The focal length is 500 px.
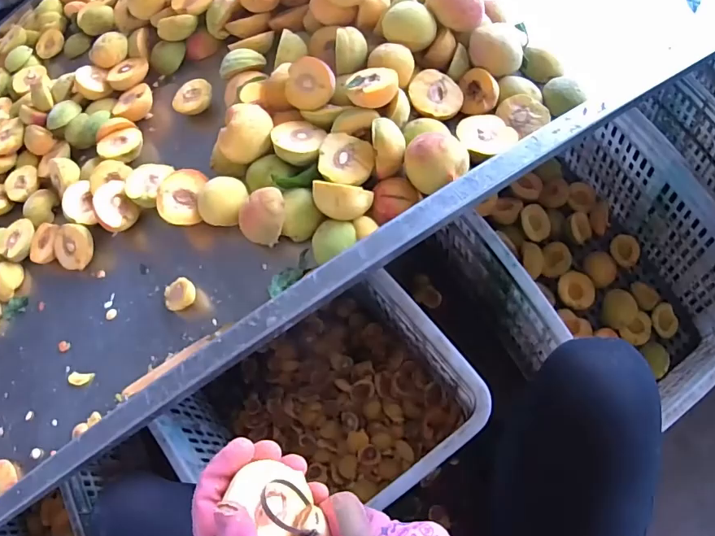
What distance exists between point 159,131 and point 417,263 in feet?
1.618

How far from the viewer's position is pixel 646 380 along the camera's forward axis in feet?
1.097

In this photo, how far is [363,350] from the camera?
78.5 centimetres

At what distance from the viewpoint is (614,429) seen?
312mm

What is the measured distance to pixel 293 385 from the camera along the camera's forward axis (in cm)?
82.0

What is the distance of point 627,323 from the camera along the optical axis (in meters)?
0.762

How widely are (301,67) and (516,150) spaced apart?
0.244 meters

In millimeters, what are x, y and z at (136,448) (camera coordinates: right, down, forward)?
(-418, 334, 837)

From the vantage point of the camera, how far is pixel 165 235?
576 mm

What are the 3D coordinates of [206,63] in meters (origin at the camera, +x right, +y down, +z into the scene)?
(-0.204, -0.302, 0.658)

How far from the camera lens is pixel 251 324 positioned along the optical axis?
43.2cm

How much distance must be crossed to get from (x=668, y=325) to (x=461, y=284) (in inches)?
15.24

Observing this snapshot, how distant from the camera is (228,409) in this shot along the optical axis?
85.4 cm

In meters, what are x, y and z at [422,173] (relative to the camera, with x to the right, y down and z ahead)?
(0.064, -0.093, 0.481)

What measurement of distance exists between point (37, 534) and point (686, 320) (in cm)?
130.9

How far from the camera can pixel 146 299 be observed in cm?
51.9
